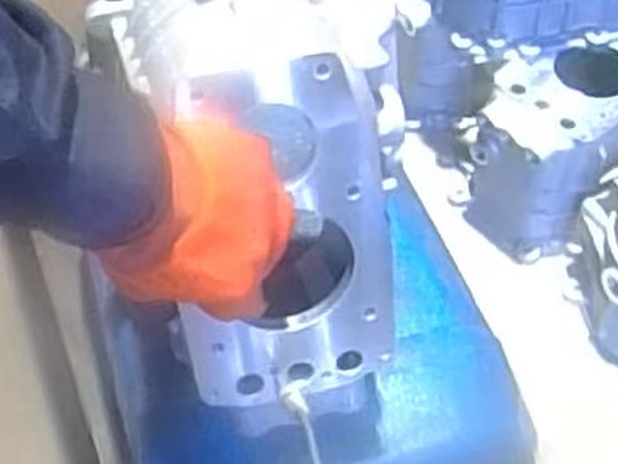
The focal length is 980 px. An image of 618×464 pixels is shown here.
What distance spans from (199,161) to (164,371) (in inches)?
10.81

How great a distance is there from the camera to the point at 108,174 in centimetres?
41.6

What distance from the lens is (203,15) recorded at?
50.7 centimetres

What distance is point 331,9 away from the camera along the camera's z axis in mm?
536

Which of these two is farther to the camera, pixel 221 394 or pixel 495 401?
pixel 495 401

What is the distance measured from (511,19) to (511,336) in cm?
31.9

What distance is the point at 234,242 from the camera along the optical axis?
1.543ft

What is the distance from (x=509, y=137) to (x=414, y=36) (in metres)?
0.182

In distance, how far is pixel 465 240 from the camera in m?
1.071

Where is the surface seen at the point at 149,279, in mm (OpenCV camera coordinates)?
(-78, 23, 478)

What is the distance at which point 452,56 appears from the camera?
106.0cm

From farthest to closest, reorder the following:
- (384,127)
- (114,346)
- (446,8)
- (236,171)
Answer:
(446,8)
(114,346)
(384,127)
(236,171)

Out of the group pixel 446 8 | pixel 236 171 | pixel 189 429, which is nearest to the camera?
pixel 236 171

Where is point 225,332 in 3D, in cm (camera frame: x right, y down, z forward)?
(-4.8, 5.8, 56.7)

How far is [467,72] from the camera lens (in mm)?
1085

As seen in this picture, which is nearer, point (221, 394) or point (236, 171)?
point (236, 171)

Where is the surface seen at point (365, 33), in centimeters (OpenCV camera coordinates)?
(3.0, -10.7, 52.8)

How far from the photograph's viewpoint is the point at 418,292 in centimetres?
74.8

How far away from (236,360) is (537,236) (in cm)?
51.9

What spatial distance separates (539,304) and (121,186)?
2.210 ft

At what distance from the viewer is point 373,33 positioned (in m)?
0.533

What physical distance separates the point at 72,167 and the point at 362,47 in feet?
0.594

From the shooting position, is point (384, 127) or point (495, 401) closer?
point (384, 127)
